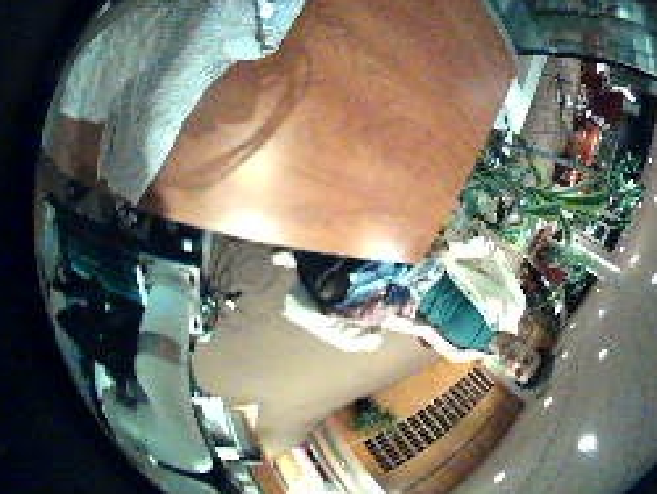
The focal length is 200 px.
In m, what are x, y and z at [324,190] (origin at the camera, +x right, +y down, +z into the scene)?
(-0.008, -0.082, 0.288)

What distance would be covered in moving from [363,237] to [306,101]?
245mm

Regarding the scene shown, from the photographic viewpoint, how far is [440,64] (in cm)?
20.1

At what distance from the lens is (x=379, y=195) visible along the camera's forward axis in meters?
0.321

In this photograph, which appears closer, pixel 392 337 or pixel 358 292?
pixel 358 292

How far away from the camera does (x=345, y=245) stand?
359 mm

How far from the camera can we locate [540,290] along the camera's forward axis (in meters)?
3.084

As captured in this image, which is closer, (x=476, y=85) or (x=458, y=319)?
(x=476, y=85)

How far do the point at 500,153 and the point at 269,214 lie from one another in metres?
0.846

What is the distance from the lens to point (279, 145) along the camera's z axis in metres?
0.236

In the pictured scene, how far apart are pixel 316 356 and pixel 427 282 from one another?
1747mm

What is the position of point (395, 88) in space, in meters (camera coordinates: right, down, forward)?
(0.085, -0.233, 0.219)

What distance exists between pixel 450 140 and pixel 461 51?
0.182 m

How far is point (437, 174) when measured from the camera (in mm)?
331

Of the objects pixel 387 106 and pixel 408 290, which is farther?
pixel 408 290

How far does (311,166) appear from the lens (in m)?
0.263

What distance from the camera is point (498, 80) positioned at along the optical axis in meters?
0.225
